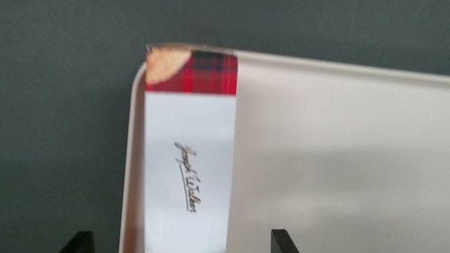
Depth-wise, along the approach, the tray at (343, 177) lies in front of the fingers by 0.060 m.
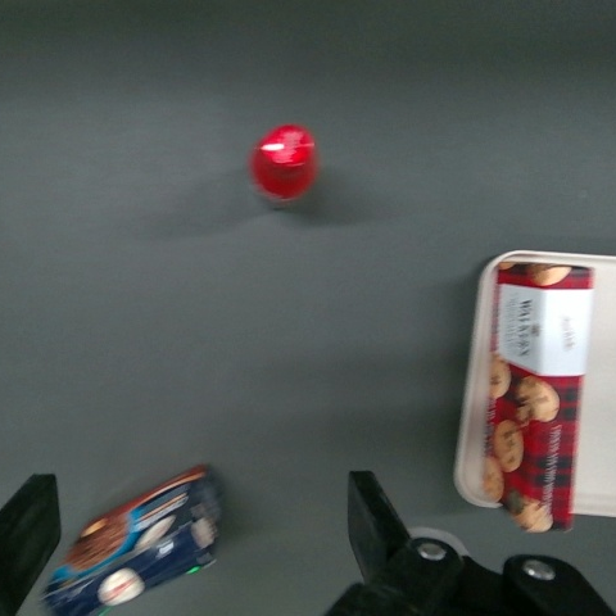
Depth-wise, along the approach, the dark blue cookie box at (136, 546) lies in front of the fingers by 0.285 m.
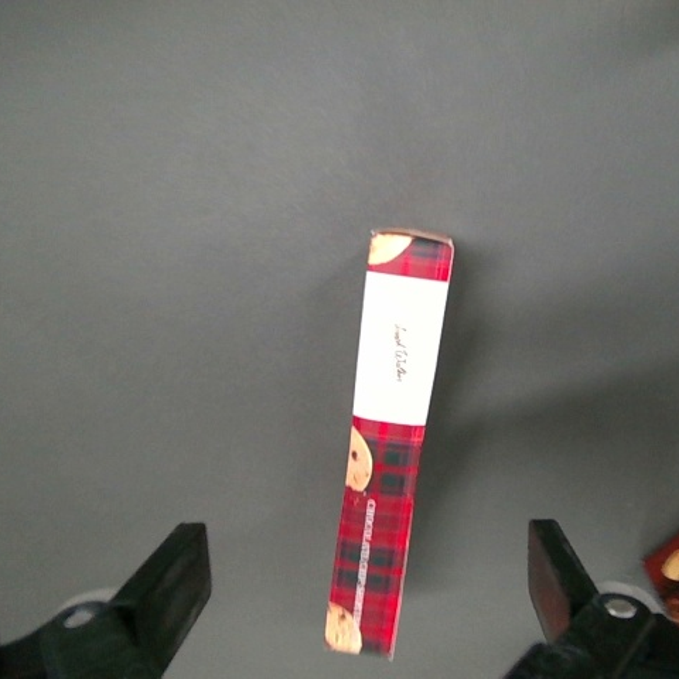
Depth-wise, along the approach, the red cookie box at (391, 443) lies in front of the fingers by 0.104 m.
